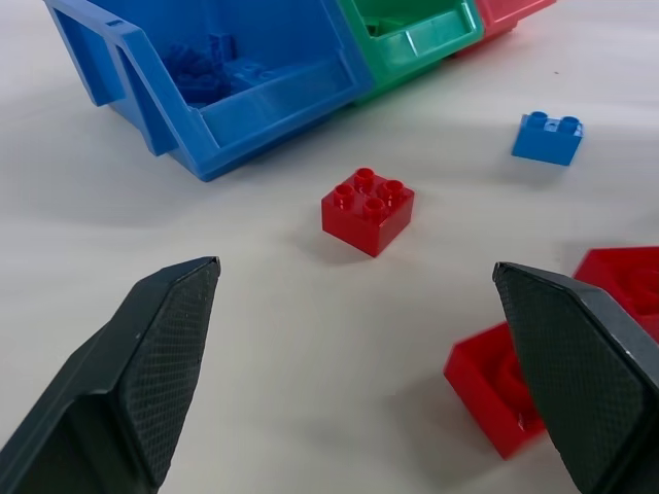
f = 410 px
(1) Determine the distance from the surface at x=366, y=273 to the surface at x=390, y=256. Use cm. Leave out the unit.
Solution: 1.5
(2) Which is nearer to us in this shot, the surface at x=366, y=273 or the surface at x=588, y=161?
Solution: surface at x=366, y=273
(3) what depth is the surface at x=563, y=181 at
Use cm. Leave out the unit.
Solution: 21.4
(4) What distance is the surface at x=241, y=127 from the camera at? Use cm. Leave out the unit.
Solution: 20.7
